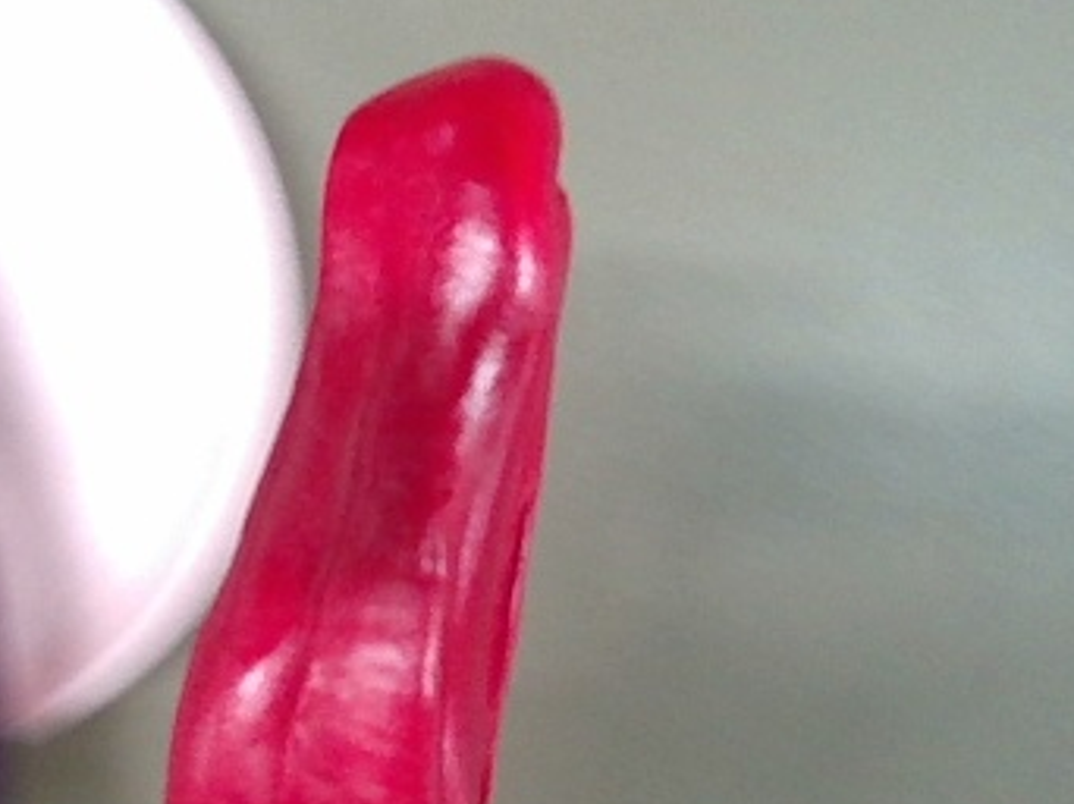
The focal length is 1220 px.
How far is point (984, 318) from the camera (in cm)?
29.0
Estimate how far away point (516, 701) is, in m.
0.29
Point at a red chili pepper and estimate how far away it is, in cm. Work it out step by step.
Location: (337, 730)
Endpoints: (210, 617), (510, 654)
Size in the image = sqrt((510 - 210)^2 + (654 - 617)^2) = 302 px
Real size: about 3.3 cm
Depth = focal length * real size / size in the image = 1220 * 3.3 / 302 = 13.3 cm
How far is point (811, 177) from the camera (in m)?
0.28
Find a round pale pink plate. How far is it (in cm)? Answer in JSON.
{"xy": [76, 202], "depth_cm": 26.3}
